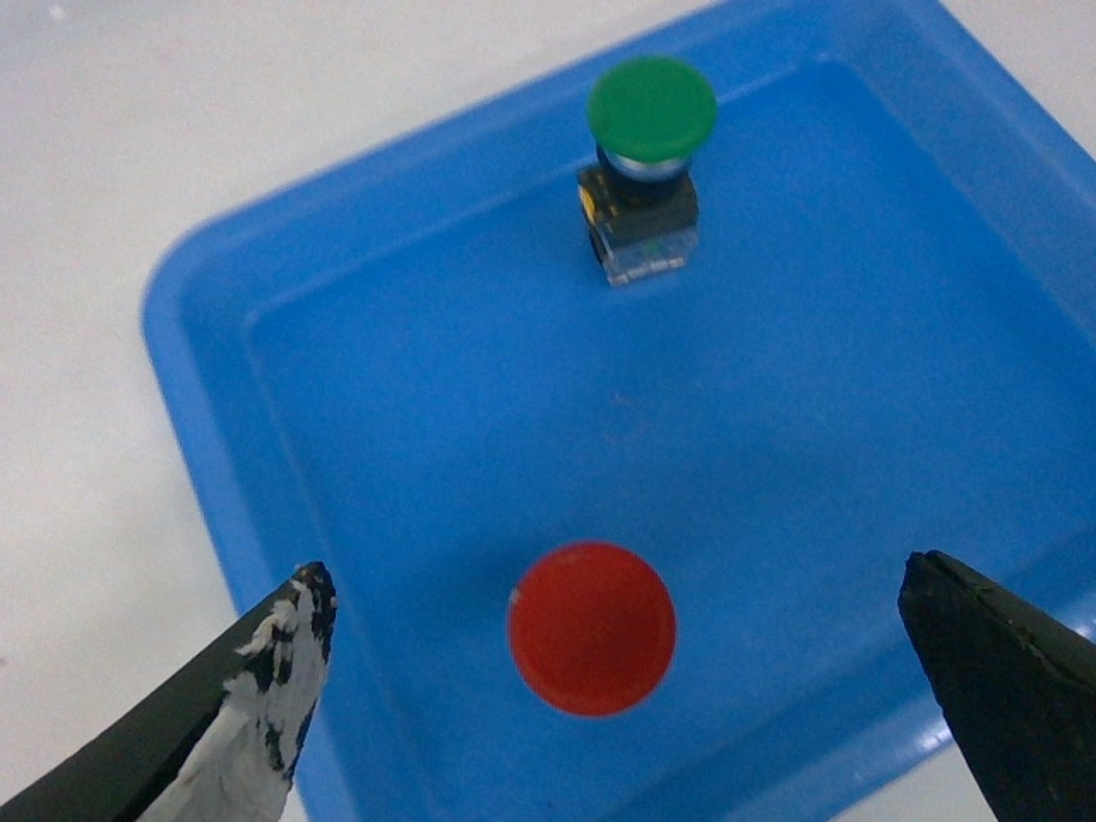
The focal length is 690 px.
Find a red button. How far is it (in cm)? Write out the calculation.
Pixel: (593, 629)
Endpoints: (592, 542), (592, 716)
Span in the image = 716 - 542 = 174 px
Physical span ≈ 3.9 cm
Depth = focal length × physical span / span in the image = 690 × 3.9 / 174 = 15.5 cm
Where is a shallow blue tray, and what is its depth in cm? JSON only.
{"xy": [428, 394], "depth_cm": 26.0}
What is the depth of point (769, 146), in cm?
29.3
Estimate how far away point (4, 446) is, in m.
0.259
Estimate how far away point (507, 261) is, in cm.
27.8
